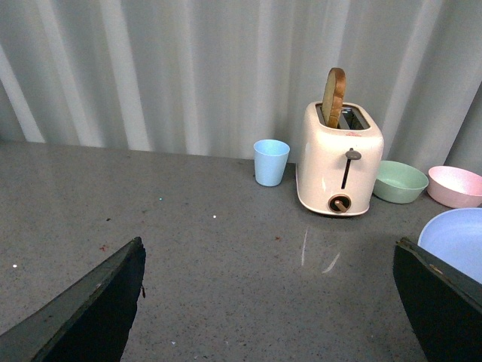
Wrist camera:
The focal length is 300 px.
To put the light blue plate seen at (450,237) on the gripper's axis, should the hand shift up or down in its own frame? Go down.
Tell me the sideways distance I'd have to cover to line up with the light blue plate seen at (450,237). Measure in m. About 0.27 m right, I think.
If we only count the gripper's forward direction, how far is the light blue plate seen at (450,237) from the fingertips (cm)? 23 cm ahead.
